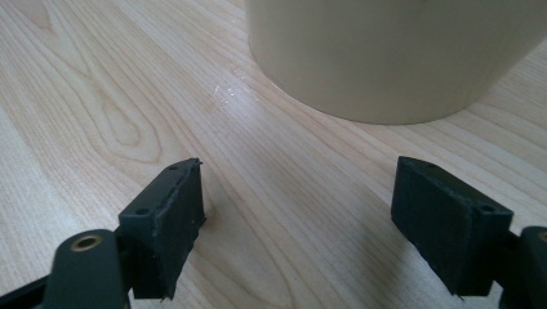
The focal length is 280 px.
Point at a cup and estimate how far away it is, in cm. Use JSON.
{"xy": [385, 61], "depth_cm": 9.3}
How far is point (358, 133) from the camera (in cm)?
12.2
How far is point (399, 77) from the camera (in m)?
0.099
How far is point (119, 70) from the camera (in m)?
0.142
